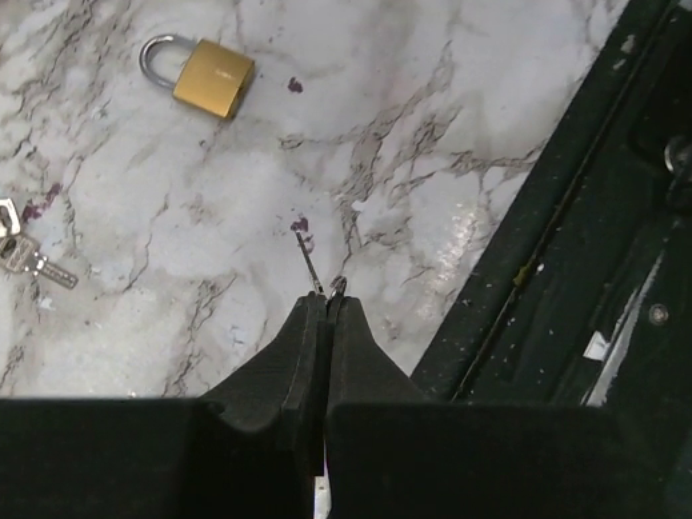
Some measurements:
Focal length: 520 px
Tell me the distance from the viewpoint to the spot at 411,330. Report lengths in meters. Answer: 0.282
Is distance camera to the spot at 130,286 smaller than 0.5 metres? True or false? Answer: true
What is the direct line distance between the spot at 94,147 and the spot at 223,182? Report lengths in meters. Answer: 0.069
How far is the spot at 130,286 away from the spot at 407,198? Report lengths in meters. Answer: 0.153
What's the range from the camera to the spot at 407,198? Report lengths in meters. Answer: 0.291
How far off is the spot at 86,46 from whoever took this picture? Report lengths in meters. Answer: 0.277
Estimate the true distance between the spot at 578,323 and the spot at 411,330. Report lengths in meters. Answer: 0.098
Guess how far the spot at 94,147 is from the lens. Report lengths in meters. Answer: 0.271
